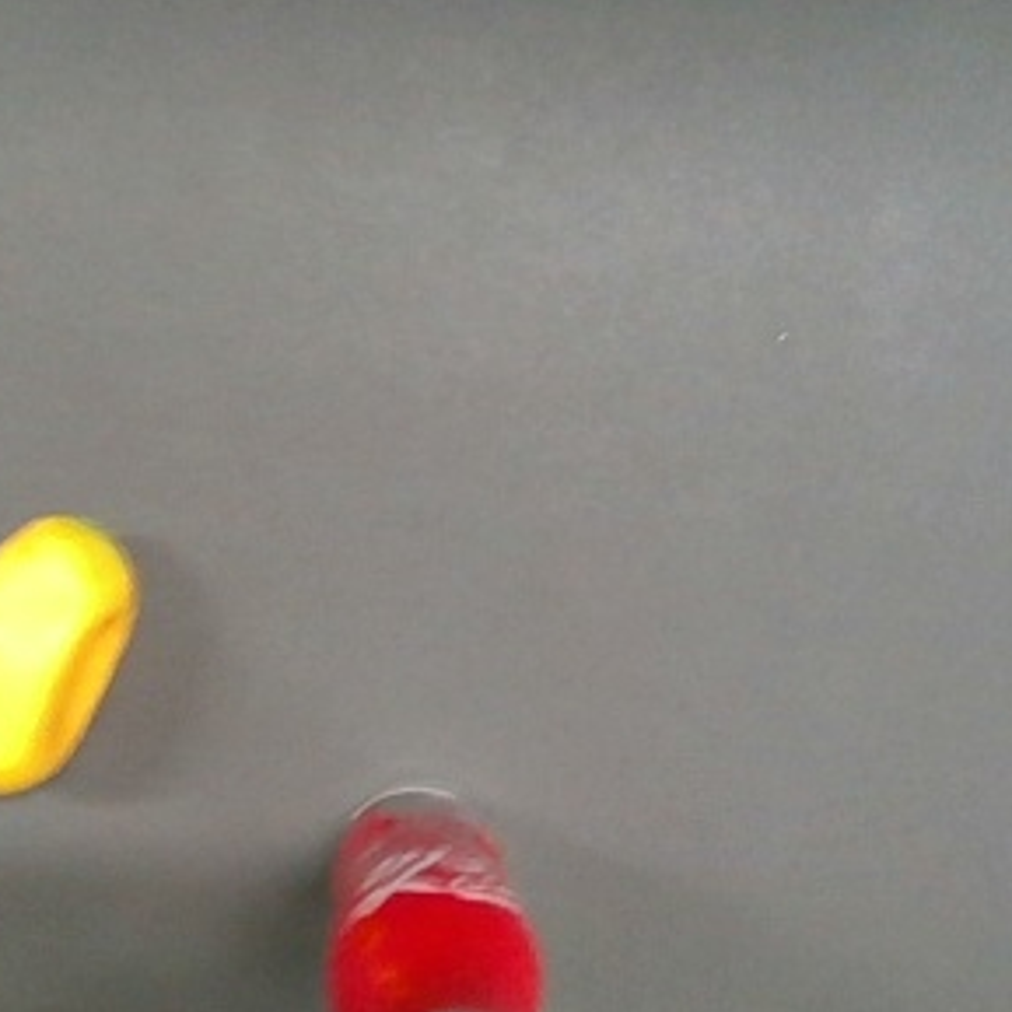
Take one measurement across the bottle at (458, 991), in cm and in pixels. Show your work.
True size ≈ 4.6 cm
Edges: (330, 984), (540, 997)
Size in pixels = √((540 - 330)² + (997 - 984)²) = 210 px
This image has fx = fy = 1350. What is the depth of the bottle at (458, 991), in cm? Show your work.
Depth = focal length × true size / size in pixels = 1350 × 4.6 / 210 = 29.6 cm
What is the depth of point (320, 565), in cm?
41.2
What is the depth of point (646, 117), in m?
0.403
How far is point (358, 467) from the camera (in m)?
0.410
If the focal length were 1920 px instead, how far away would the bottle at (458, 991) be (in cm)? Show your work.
Depth = focal length × true size / size in pixels = 1920 × 4.6 / 210 = 42.1 cm
